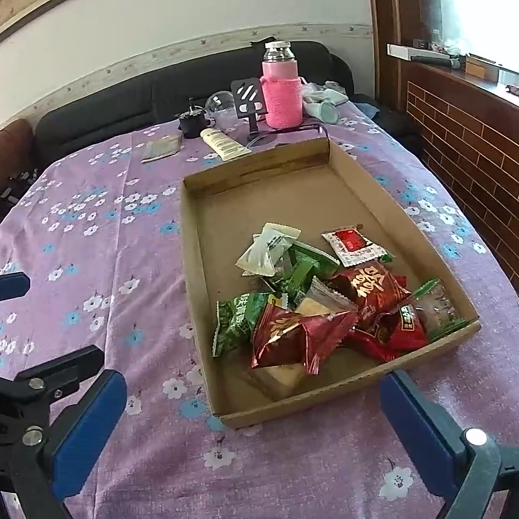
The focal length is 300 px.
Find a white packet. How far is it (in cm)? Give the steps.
Location: (268, 246)
Opposite edges: (253, 241), (281, 258)
Apparent span = sqrt((281 - 253)**2 + (258 - 241)**2) = 33 px
True span ~ 2.8 cm
Distance = focal length * true span / apparent span = 300 * 2.8 / 33 = 25.5 cm
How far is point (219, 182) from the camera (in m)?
0.381
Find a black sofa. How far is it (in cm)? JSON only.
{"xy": [167, 94], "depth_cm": 132.3}
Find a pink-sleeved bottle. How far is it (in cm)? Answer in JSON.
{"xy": [283, 94], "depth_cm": 50.1}
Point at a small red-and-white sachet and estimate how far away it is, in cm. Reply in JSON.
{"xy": [351, 244], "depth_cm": 26.0}
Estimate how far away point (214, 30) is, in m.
1.261
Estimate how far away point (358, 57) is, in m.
1.359
